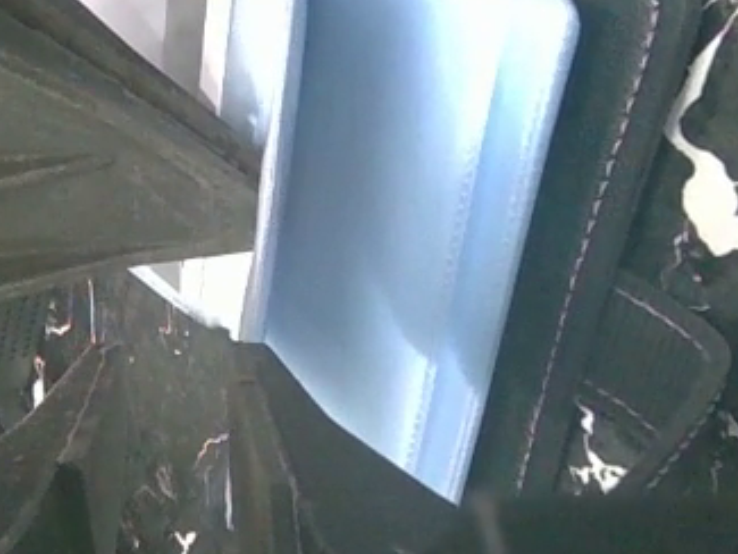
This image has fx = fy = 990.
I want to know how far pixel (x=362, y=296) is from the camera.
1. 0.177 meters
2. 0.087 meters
1.
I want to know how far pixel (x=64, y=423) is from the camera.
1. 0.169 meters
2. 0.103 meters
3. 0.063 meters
2.
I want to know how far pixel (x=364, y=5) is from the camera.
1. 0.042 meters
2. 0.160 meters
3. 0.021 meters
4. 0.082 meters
2.
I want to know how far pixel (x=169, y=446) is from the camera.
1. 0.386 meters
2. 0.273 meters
2.
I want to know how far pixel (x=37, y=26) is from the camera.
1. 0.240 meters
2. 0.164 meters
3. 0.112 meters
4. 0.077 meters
2.
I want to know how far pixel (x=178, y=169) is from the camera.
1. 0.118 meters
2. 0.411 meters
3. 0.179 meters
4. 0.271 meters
3.
